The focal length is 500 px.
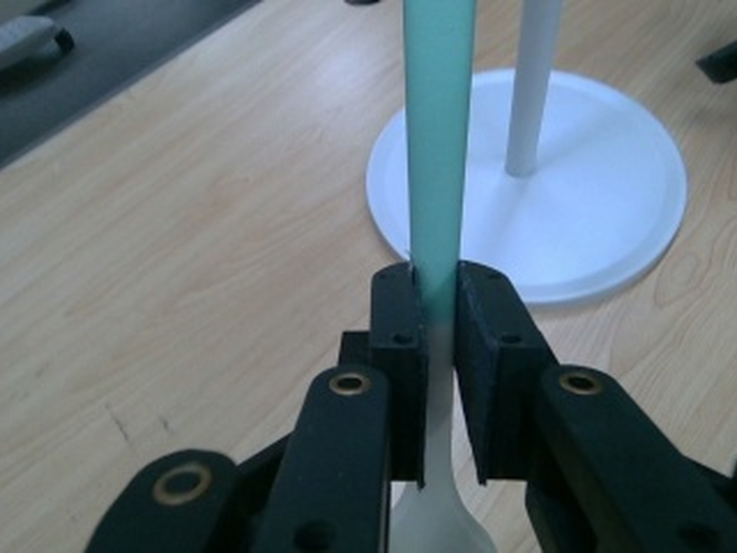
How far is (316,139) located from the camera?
0.39 metres

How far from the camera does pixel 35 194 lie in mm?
411

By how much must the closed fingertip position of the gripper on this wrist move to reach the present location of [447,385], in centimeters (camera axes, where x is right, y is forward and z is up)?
(0.5, 0.4, -1.8)

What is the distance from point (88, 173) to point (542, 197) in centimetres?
35.6

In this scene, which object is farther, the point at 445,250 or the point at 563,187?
the point at 563,187

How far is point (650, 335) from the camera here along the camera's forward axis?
0.27 meters

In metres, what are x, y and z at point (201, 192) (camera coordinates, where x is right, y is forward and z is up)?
(-0.126, 0.384, 0.064)

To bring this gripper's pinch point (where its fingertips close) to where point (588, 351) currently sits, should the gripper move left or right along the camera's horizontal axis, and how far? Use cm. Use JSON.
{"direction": "right", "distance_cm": 10.9}

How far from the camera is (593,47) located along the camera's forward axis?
0.40 meters

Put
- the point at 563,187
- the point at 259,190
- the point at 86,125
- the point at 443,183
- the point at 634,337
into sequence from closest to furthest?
the point at 443,183 → the point at 634,337 → the point at 563,187 → the point at 259,190 → the point at 86,125

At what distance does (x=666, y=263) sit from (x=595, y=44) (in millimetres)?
213

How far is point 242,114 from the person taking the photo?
1.392ft

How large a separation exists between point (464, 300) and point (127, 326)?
0.29 m

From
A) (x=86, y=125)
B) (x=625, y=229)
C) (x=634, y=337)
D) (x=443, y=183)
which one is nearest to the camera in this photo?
(x=443, y=183)

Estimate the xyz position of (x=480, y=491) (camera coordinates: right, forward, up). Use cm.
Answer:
(5.6, 24.6, -10.7)

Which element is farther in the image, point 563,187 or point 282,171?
point 282,171

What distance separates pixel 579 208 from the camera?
0.31 metres

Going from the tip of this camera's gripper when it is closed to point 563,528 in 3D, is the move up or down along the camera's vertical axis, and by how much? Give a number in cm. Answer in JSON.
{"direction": "down", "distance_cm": 2.6}

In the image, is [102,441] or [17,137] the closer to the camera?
[102,441]

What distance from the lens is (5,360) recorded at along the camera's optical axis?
1.089 ft

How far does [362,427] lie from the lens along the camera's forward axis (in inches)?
2.45

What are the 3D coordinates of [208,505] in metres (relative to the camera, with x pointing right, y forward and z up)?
(-0.017, 0.053, -0.024)

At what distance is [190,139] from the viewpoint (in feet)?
1.37

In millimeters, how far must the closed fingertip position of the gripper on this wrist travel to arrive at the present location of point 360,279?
209

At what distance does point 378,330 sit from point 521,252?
241mm

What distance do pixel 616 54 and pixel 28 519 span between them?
50.7 cm

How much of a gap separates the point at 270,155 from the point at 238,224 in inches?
2.67
